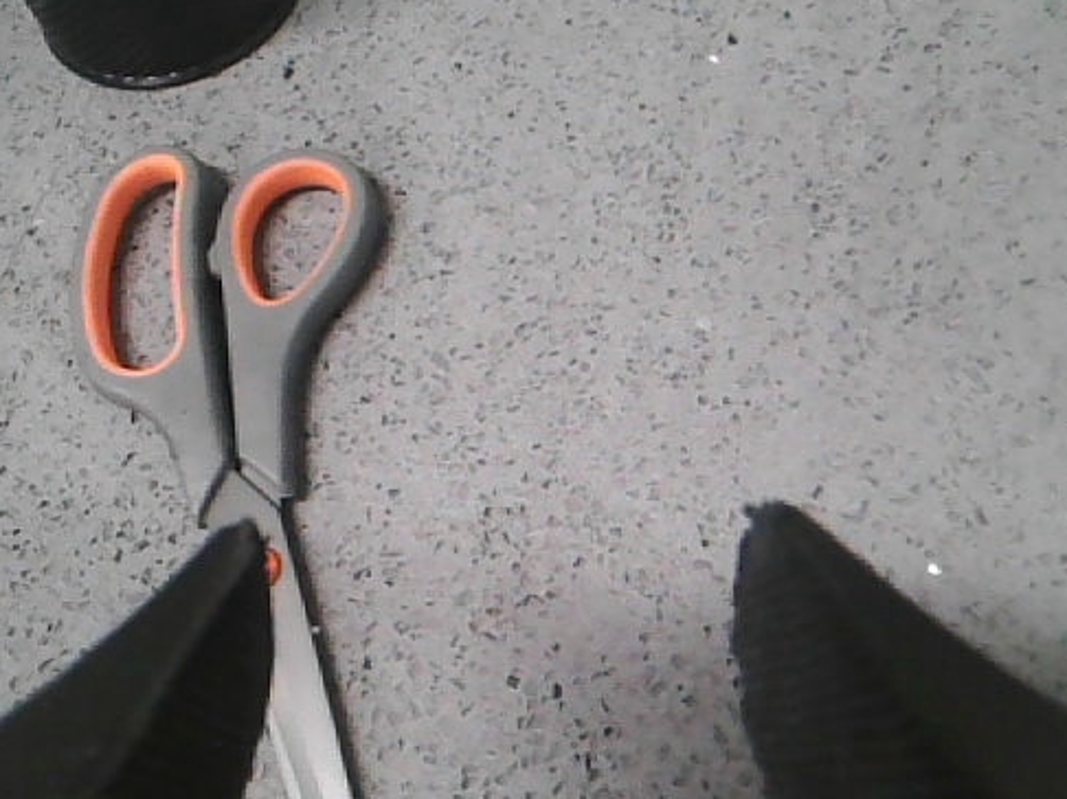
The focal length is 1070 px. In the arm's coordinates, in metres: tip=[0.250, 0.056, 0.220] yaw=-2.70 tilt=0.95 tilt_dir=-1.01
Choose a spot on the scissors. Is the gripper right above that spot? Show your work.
Scissors: at (227, 391)
Going straight down, the gripper lands at: (615, 773)
Offset right in the picture ≈ -0.082 m
Offset up in the picture ≈ 0.085 m
Picture right, in the arm's axes = (cos(yaw), sin(yaw)) = (cos(-2.70), sin(-2.70)) = (-0.904, -0.427)
Picture up, in the arm's axes = (-sin(yaw), cos(yaw)) = (0.427, -0.904)
Move = offset right · picture right + offset up · picture up = -0.082 · (-0.904, -0.427) + 0.085 · (0.427, -0.904) = (0.110, -0.042) m
Target = tip + move = (0.250, 0.056) + (0.110, -0.042) = (0.360, 0.014) m
Distance to move = √(0.110² + (-0.042)²) = 0.118 m
Lined up (within 0.02 m)? 0.118 ≥ 0.02, so no
